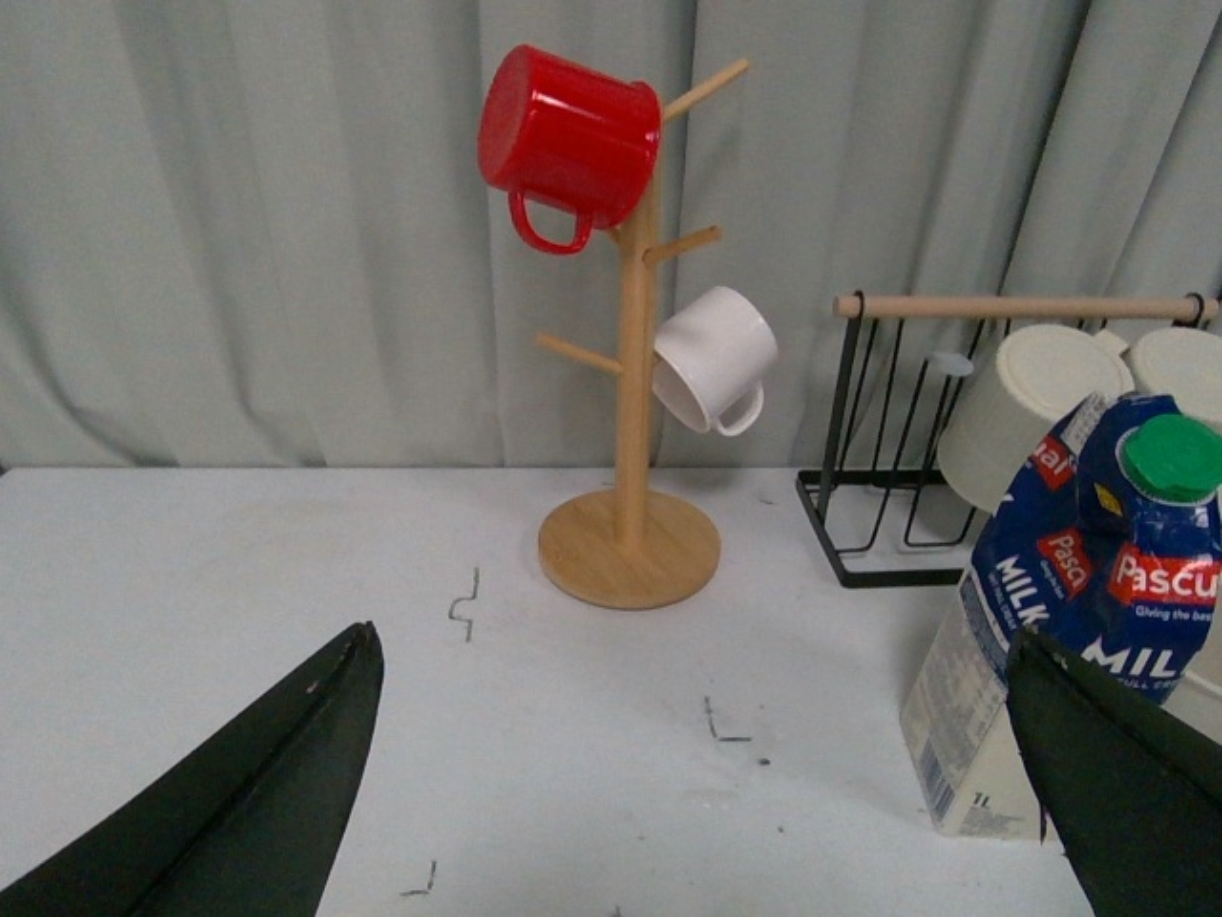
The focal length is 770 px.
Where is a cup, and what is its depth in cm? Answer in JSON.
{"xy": [569, 134], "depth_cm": 34.9}
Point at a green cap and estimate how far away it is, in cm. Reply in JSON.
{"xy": [1173, 453], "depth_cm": 25.1}
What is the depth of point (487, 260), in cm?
50.9
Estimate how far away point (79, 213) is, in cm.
47.2
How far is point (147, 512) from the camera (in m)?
0.561
